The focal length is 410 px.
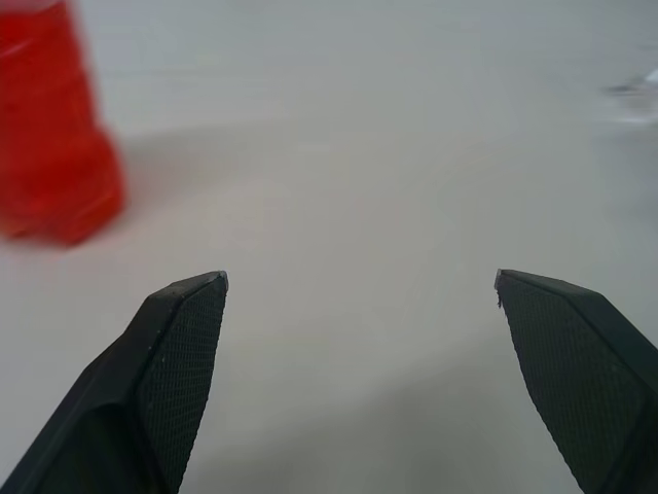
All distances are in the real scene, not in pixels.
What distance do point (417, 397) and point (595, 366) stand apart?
53 millimetres

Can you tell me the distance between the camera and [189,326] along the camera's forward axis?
0.077 m

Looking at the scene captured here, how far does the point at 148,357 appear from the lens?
0.063 m

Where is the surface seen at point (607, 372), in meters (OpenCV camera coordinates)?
(0.045, 0.020, 0.064)

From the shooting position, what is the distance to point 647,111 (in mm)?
325

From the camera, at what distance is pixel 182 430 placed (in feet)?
0.234

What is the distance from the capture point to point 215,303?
3.70 inches

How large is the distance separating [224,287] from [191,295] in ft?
0.069

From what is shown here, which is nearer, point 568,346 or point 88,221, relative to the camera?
point 568,346

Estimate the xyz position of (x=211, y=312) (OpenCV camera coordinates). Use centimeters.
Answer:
(-2.6, 1.4, 9.1)

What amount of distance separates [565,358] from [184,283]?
0.254 ft

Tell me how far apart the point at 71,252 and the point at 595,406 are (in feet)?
0.597

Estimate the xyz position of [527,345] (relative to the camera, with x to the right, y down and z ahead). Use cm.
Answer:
(4.3, 2.1, 8.6)

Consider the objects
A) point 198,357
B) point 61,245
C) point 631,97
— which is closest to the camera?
point 198,357

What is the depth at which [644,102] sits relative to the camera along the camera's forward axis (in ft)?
1.098

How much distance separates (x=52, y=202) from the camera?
0.165m

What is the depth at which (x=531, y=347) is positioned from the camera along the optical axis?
0.085 m

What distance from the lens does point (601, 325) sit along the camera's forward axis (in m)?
0.069

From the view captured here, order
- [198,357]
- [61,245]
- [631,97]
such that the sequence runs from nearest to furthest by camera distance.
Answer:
[198,357] → [61,245] → [631,97]

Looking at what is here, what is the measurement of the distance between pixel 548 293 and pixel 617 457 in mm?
30

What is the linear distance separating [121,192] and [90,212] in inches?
0.70

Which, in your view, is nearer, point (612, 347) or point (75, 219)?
point (612, 347)

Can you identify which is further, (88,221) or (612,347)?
(88,221)
